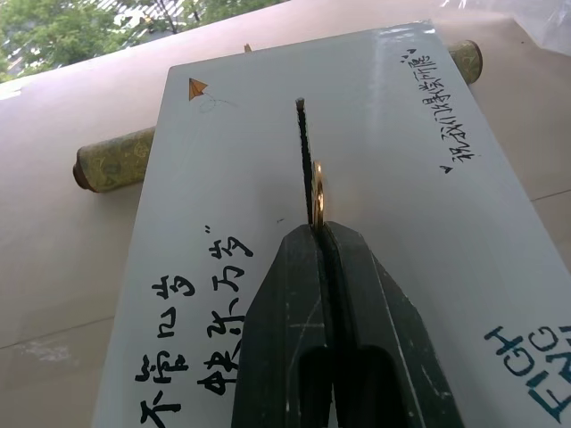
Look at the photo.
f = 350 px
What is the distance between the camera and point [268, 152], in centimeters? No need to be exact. Close to 13 cm.
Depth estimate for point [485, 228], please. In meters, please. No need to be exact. Maybe 0.11 m.
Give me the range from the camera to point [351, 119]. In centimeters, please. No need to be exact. Approximately 13 cm.
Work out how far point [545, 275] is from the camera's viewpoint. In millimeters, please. 98 mm from the camera.
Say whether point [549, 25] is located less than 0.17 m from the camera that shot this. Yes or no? no
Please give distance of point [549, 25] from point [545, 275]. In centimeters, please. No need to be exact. Around 31 cm.
